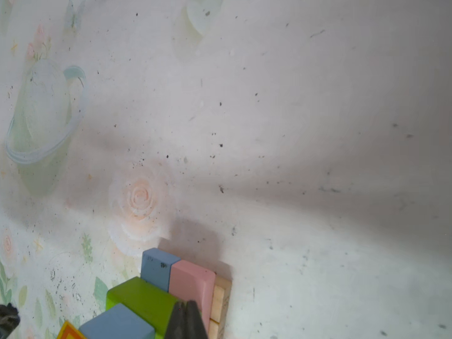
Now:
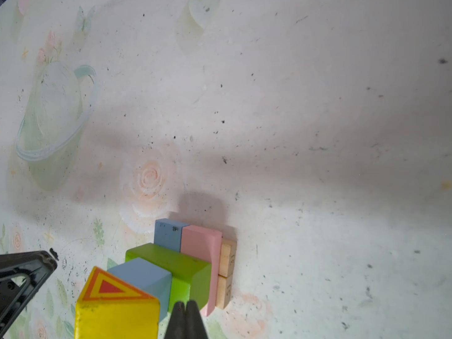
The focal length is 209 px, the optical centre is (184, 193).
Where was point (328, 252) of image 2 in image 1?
[335, 310]
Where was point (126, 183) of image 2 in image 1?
[115, 200]
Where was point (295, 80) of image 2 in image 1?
[305, 106]
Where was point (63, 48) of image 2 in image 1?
[52, 45]
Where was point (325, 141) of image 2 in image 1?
[338, 181]
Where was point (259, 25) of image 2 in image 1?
[266, 36]
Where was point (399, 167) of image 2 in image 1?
[427, 225]
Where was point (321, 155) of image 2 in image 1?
[332, 197]
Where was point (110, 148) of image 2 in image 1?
[100, 160]
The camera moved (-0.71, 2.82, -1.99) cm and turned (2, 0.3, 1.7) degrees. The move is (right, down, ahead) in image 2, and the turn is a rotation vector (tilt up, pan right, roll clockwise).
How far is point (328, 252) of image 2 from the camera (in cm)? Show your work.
In image 1: (335, 310)
Lens distortion: small, but non-square pixels can throw off triangulation
Estimated depth ≈ 14.0 cm
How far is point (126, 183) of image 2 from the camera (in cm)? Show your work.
In image 1: (115, 200)
Lens distortion: small
Without the rotation = (115, 200) rotated by (-2, -0.3, -1.7) degrees = (114, 209)
Parallax in y = 209 - 183 = 26 px
Pixels from centre = 209 - 193 = 16 px
Depth = (focal length × move down - pixels from centre × move ahead) / parallax = (209 × 2.82 - 16 × (-1.99)) / 26 = (589.38 - (-31.84)) / 26 = 621.22 / 26 = 23.9 cm
